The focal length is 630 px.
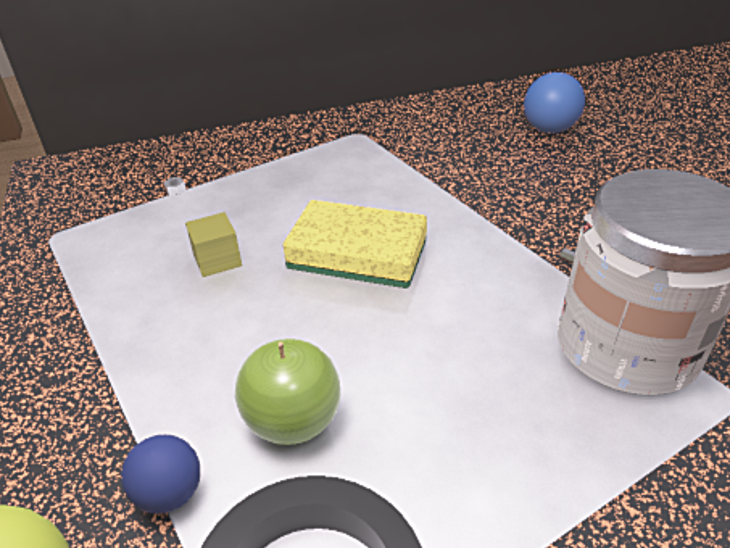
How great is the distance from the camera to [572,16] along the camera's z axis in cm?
93.6

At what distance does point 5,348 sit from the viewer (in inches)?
16.74

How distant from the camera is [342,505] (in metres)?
0.30

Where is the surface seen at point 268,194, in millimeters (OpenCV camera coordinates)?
(-87, -71, 567)

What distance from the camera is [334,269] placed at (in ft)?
1.55

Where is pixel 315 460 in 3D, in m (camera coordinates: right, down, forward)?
(-0.028, 0.105, 0.352)

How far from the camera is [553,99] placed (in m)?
0.60

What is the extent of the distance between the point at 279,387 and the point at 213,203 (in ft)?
0.90

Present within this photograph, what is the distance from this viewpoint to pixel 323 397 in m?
0.34

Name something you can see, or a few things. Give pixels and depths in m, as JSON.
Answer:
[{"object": "ball", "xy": [555, 102], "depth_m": 0.600}, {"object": "block", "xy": [213, 244], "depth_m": 0.465}, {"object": "jar", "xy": [655, 279], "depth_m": 0.326}]

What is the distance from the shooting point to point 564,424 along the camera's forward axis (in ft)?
1.20

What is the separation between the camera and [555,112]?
0.60m
